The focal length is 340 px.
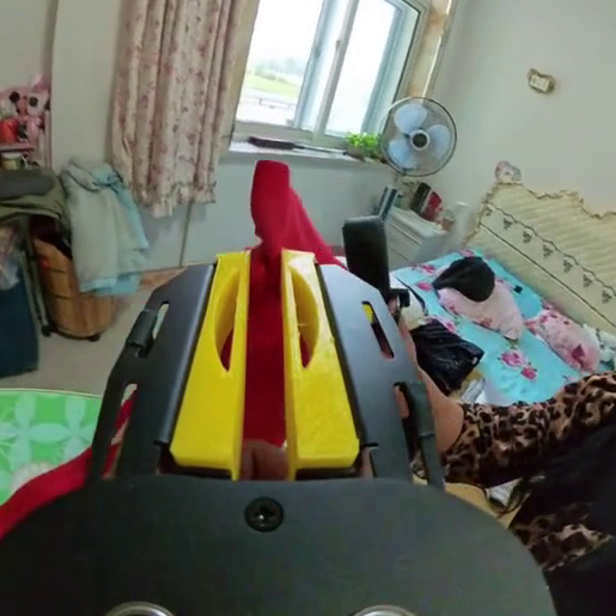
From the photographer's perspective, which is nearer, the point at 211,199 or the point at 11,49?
the point at 11,49

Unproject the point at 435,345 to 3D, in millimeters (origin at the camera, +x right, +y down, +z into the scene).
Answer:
(572, 173, 1469)

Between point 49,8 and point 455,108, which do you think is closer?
point 49,8

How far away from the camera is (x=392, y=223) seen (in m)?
3.09

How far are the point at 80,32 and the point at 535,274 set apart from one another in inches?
134.91

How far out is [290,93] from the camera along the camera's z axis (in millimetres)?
2144

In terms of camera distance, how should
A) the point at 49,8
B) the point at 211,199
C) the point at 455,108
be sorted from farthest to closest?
1. the point at 455,108
2. the point at 211,199
3. the point at 49,8

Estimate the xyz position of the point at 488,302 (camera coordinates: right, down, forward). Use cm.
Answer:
(107.7, -0.8, 188.0)

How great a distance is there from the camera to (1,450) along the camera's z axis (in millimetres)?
368

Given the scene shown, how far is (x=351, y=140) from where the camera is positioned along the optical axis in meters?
2.54

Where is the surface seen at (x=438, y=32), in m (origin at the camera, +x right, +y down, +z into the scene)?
(1.251, -2.279, 2.185)

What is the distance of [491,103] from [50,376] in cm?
372.2

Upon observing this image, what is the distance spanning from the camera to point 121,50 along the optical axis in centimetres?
112.4

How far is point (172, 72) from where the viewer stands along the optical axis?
3.957ft

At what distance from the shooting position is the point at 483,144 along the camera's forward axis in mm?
2582

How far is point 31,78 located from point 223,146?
3.865ft

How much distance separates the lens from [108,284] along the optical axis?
1.35 m

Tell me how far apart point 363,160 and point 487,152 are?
1.18 meters

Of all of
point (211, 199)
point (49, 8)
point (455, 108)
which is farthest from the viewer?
point (455, 108)

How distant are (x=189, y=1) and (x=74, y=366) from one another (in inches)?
73.75

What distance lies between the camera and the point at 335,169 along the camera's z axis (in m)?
2.47

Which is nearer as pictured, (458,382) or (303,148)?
(458,382)

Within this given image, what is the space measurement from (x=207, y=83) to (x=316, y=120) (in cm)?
117.0
